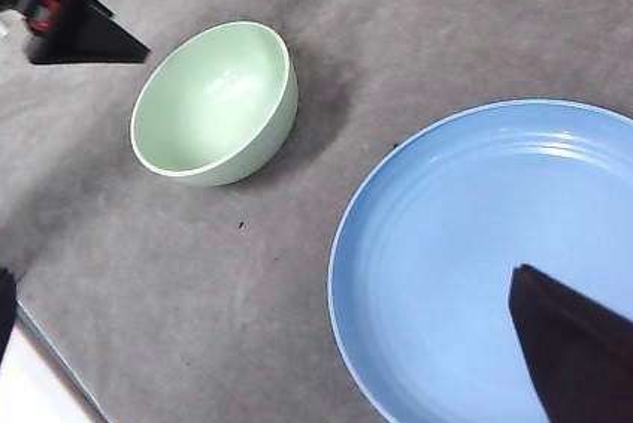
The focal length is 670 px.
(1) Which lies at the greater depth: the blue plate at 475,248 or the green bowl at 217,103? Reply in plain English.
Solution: Between the blue plate at 475,248 and the green bowl at 217,103, the one lying at greater depth is the green bowl.
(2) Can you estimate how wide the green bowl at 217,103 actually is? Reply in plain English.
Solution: For the green bowl at 217,103, the width is 5.3 inches.
